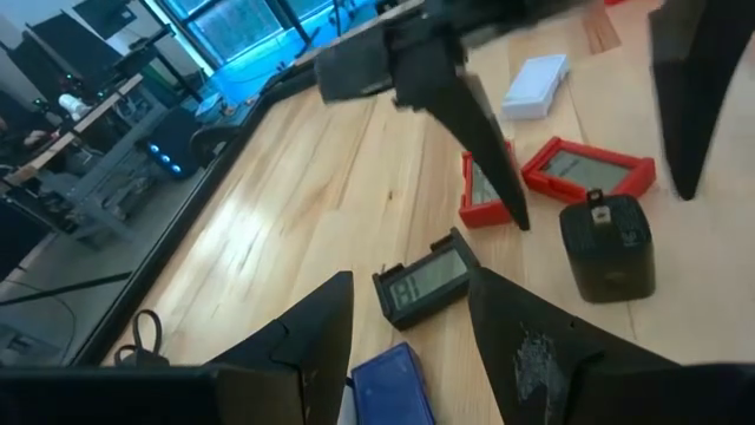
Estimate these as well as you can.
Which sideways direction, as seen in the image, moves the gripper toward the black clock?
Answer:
right
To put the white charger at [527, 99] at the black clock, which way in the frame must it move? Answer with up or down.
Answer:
down
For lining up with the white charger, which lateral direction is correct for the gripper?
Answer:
right
